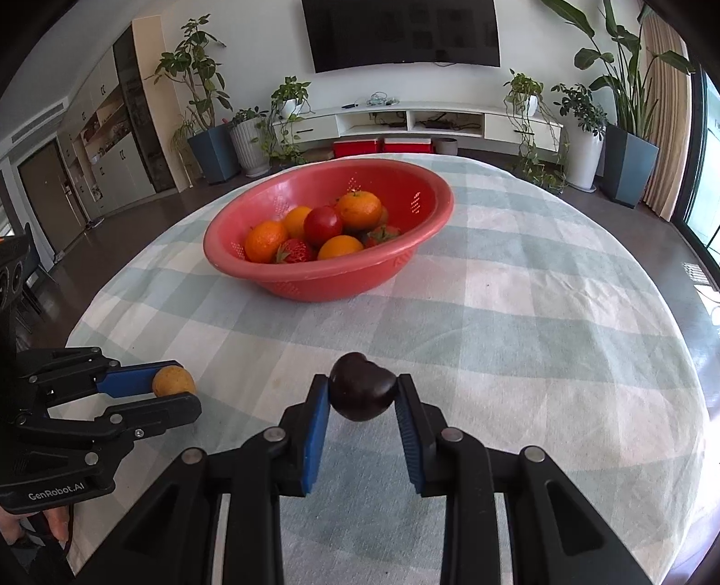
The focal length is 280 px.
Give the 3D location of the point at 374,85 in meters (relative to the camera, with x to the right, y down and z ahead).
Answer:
(0.105, -1.570, 1.682)

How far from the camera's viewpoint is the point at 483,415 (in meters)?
0.12

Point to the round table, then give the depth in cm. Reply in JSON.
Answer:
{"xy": [566, 315], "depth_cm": 16.0}

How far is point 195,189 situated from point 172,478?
298.5 cm

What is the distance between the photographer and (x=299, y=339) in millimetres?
179

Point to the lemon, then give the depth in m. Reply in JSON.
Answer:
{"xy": [173, 381], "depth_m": 0.122}

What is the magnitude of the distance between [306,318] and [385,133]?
1905mm

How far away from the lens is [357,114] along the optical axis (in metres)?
1.85

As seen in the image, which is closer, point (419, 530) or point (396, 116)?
point (419, 530)

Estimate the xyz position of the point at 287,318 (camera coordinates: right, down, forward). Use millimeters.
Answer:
(-52, 18, 193)

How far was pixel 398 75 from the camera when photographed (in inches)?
62.67

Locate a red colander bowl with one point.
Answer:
[333, 280]

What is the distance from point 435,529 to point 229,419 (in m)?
0.13

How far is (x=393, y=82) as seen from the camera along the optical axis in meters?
1.64

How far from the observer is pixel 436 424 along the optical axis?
0.283 ft

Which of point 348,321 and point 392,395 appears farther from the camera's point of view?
point 348,321

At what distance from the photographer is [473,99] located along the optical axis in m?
1.56

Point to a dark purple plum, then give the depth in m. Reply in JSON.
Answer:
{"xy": [362, 392], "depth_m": 0.106}

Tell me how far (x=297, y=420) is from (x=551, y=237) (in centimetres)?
27.6

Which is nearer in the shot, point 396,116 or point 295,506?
point 295,506

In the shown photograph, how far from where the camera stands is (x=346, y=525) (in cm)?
9.3
